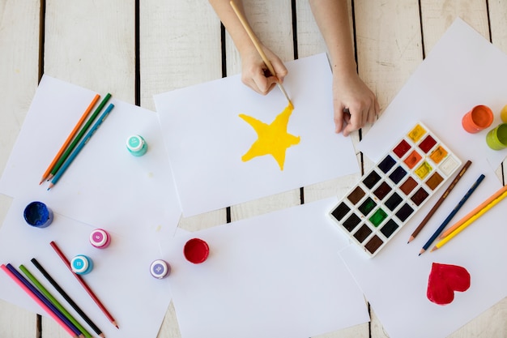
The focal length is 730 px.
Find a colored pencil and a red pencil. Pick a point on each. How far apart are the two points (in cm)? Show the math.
Colored pencil: at (70, 138), depth ≈ 121.1 cm
Red pencil: at (83, 284), depth ≈ 117.9 cm
Offset in the image plane ≈ 23.8 cm
Depth offset = 121.1 - 117.9 = 3.2 cm
Distance = sqrt(offset in the image plane^2 + depth offset^2) = sqrt(23.8^2 + 3.2^2) = 24.0 cm
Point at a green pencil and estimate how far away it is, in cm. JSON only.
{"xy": [78, 136], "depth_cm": 120.9}
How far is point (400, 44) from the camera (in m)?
1.259
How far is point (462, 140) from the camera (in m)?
1.231
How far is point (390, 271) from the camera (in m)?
1.199
